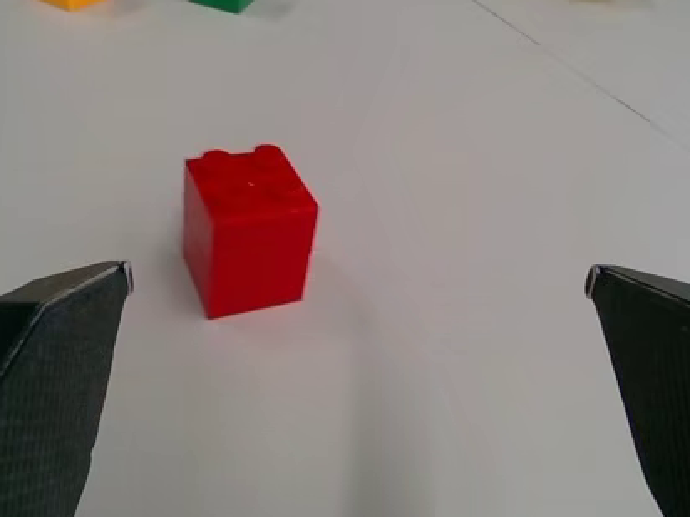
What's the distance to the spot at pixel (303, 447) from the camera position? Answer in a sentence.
The distance between the lens and the spot at pixel (303, 447) is 16.8 cm.

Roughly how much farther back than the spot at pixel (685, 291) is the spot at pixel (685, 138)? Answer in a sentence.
The camera's distance to the spot at pixel (685, 138) is greater than its distance to the spot at pixel (685, 291) by 26.6 cm.

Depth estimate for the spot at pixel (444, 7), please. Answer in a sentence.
The camera sees the spot at pixel (444, 7) at a depth of 42.7 cm.

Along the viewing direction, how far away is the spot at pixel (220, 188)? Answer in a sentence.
Relative to the camera, the spot at pixel (220, 188) sits at a depth of 18.4 cm.

